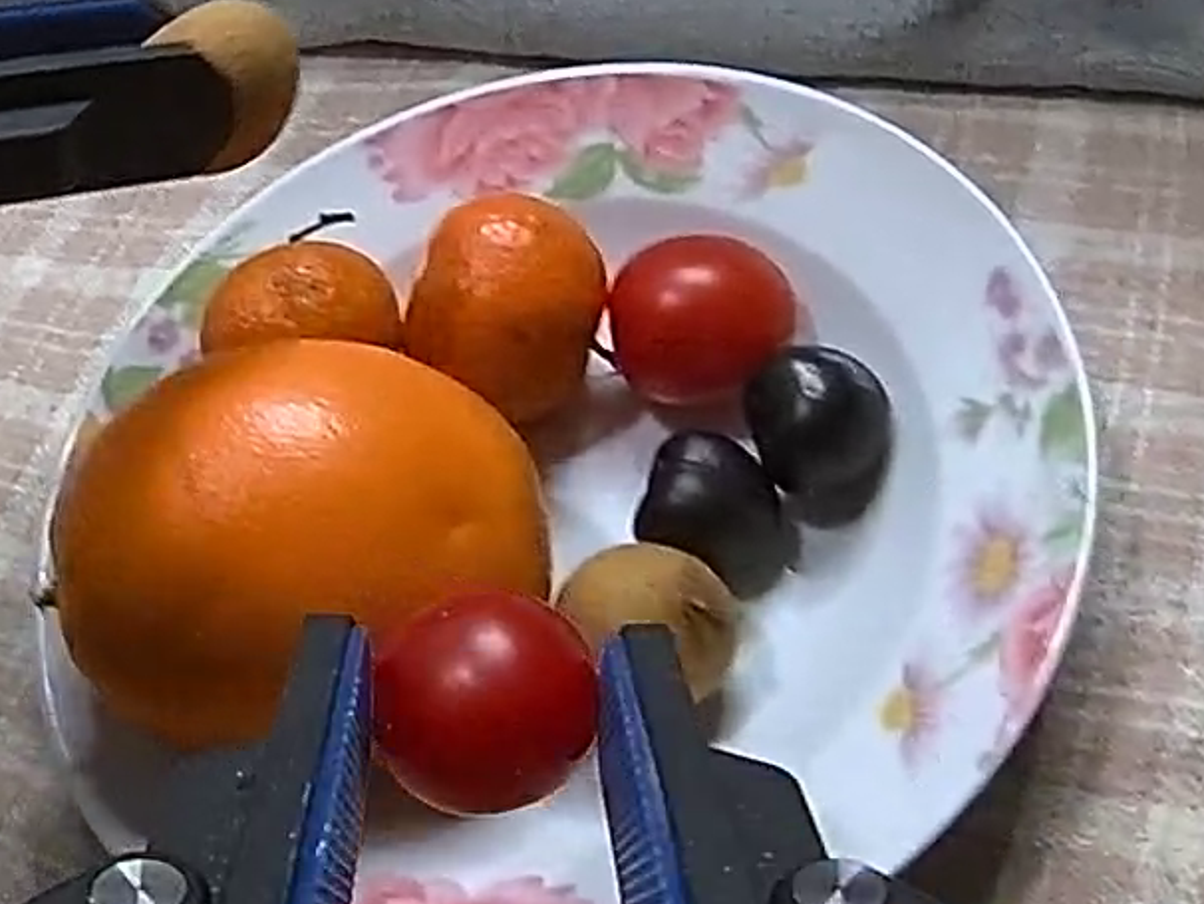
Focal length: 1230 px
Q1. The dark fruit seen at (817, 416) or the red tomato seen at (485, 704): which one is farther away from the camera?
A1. dark fruit

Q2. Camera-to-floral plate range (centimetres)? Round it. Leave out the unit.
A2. 16

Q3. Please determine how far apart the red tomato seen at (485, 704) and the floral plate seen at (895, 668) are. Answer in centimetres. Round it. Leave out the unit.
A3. 8

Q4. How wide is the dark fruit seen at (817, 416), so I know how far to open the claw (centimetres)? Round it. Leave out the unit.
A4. 2

